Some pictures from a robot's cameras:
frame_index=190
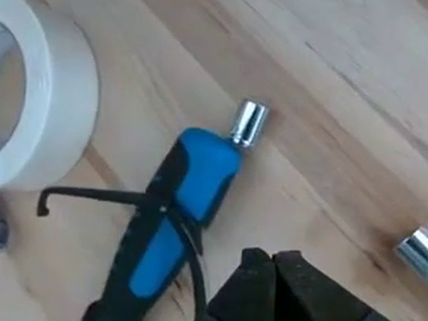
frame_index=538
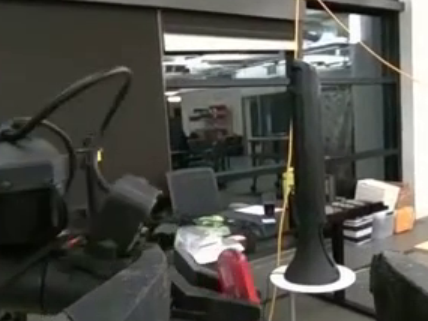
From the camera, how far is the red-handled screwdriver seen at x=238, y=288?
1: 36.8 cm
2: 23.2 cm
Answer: 1
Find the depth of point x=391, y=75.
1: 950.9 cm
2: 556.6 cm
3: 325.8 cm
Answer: 2
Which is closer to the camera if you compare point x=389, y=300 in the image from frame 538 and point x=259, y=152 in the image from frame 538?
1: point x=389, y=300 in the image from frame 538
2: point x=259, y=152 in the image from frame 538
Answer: 1
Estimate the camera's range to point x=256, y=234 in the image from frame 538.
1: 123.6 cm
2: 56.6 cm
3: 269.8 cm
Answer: 3
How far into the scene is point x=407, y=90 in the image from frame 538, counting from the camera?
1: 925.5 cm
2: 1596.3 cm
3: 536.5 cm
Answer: 3
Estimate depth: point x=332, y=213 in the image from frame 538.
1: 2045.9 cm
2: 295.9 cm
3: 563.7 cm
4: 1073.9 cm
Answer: 2
